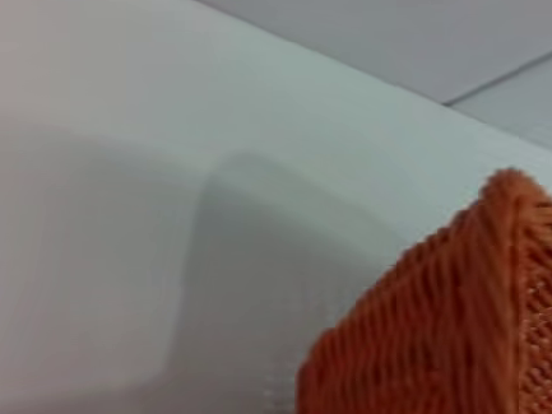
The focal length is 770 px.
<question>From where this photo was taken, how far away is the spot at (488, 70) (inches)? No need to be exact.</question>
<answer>Around 16 inches.</answer>
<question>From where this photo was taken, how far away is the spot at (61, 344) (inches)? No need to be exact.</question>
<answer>Around 10 inches.</answer>
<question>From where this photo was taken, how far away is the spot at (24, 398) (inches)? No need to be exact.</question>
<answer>Around 9 inches.</answer>
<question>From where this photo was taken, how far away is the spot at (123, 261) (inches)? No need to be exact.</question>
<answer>Around 11 inches.</answer>
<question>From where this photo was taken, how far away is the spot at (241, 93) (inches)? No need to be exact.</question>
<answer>Around 13 inches.</answer>
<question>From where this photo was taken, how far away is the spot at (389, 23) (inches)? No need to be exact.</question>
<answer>Around 14 inches.</answer>
